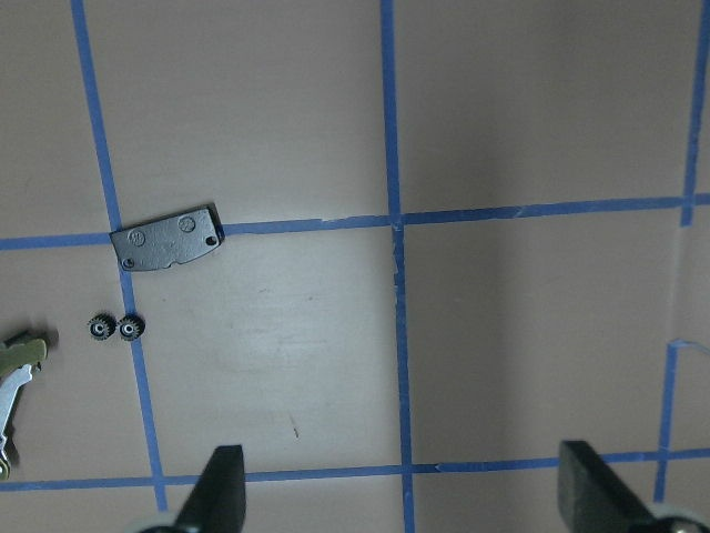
Determine the axial distance between the fingertips and the gear at pixel 102,327. Report lengths in millimetres. Just the number.
292
Is the gear at pixel 102,327 on the gripper's right or left side?
left
